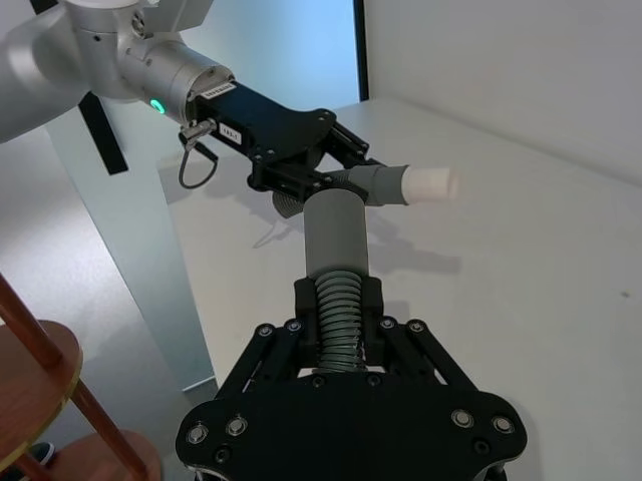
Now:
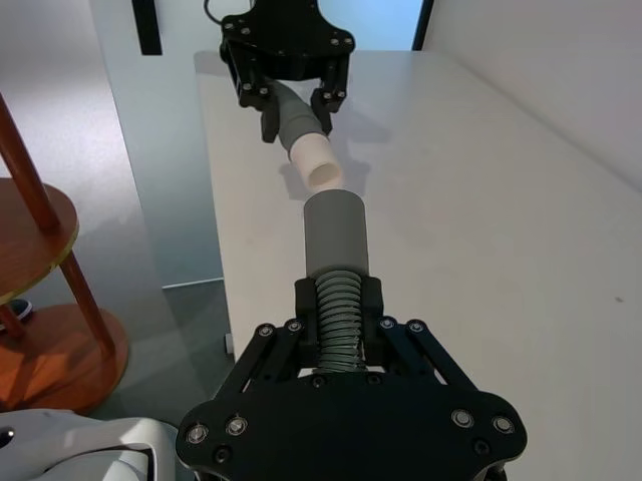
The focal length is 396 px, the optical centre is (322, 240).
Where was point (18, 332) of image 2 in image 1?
[44, 479]
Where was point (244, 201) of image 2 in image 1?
[226, 294]
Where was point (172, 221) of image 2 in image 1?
[175, 322]
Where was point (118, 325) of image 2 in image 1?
[145, 442]
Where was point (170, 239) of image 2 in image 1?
[178, 340]
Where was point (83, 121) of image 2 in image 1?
[75, 245]
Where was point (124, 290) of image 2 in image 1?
[145, 403]
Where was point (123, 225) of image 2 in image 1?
[132, 337]
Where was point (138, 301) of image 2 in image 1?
[161, 410]
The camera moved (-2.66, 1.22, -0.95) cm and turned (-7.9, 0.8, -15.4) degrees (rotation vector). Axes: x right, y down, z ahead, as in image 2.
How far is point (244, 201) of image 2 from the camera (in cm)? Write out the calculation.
Same point in image 1: (226, 294)
Lens distortion: small
With the camera's turn undone = (226, 294) rotated by (7.9, -0.8, 15.4) degrees = (217, 212)
Shift in x = 217 - 244 = -27 px
Pixels from centre = 217 - 322 = -105 px
Depth = (focal length * move right - pixels from centre * move ahead) / shift = (396 * (-2.66) - (-105) * (-0.95)) / (-27) = (-1053.36 - 99.75) / (-27) = -1153.11 / (-27) = 42.7 cm
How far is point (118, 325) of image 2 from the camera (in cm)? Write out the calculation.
Same point in image 1: (145, 442)
Lens distortion: small
With the camera's turn undone = (145, 442) rotated by (7.9, -0.8, 15.4) degrees = (109, 328)
Shift in x = 109 - 118 = -9 px, too small to triangulate
Estimated depth ~ 125.7 cm
